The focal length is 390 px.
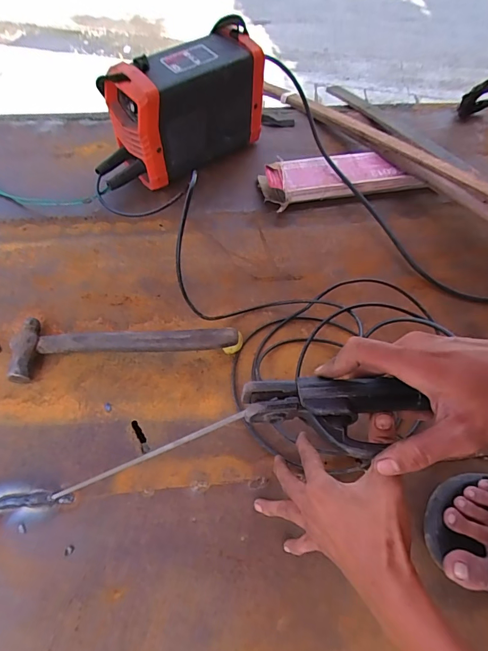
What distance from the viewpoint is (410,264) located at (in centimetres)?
60.5

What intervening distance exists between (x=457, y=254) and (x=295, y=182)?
11.39 inches

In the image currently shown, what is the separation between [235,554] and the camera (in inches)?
15.88

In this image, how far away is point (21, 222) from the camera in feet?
2.044

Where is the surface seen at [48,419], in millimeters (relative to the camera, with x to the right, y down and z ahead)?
(-236, 114, 465)

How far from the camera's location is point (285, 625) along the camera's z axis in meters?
0.378

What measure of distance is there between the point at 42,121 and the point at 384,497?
0.879 m

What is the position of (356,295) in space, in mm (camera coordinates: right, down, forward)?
(163, -43, 558)

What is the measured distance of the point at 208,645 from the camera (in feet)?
1.208

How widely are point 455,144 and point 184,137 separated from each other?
52.4 centimetres

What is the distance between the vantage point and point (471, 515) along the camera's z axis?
408mm

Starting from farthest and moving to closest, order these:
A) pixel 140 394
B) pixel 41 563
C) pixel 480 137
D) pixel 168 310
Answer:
1. pixel 480 137
2. pixel 168 310
3. pixel 140 394
4. pixel 41 563

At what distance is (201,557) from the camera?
40.1cm

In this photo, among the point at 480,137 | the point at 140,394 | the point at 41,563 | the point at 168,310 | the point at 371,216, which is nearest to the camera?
the point at 41,563

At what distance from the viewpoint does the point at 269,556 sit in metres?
0.404

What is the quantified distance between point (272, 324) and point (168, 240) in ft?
0.720

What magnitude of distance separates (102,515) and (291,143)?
2.302ft

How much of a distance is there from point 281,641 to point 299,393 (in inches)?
10.64

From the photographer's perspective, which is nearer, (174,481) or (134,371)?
(174,481)

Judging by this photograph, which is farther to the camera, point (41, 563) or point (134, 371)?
point (134, 371)

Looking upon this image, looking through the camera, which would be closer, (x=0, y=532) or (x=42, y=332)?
(x=0, y=532)

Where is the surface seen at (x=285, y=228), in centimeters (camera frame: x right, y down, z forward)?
(6.9, -16.1, 63.9)

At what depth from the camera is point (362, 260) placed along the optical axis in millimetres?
608
